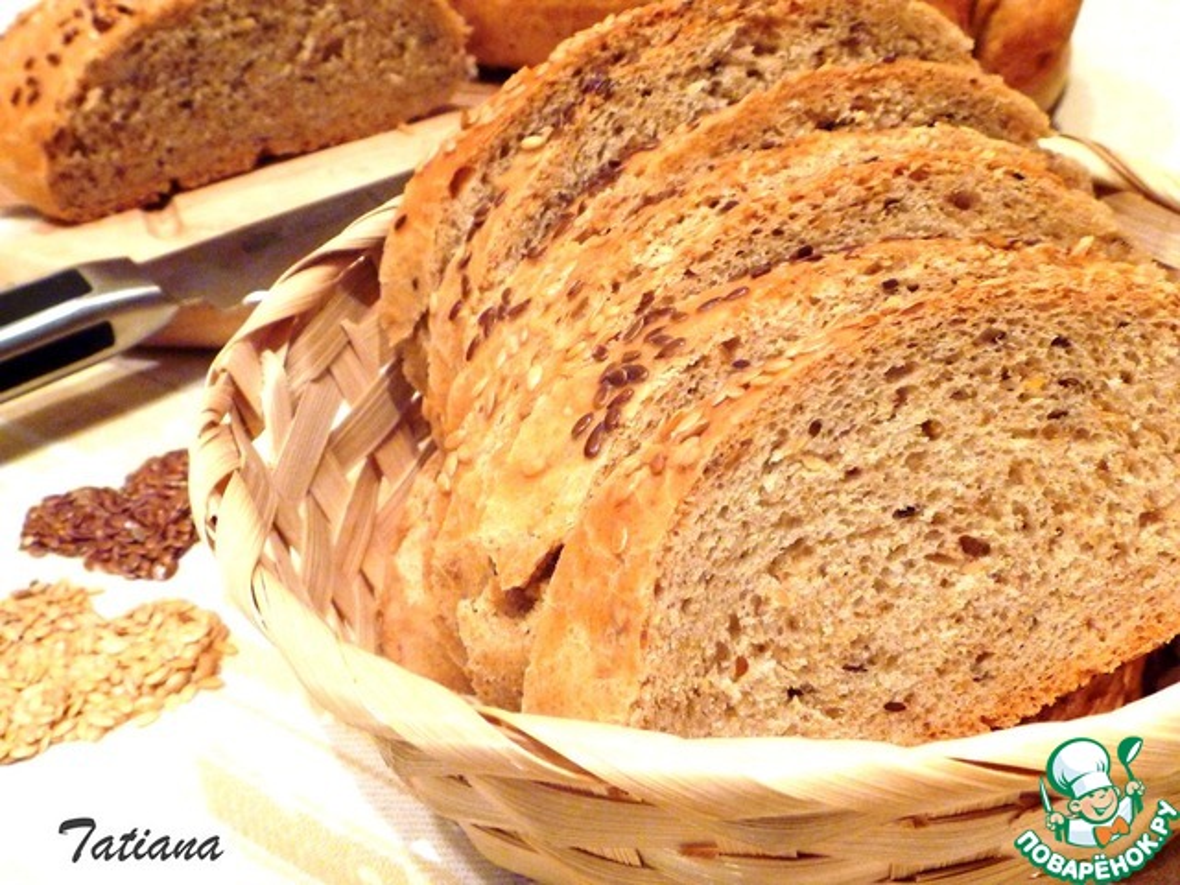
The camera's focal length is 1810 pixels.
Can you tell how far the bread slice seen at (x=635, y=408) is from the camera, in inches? 9.5in
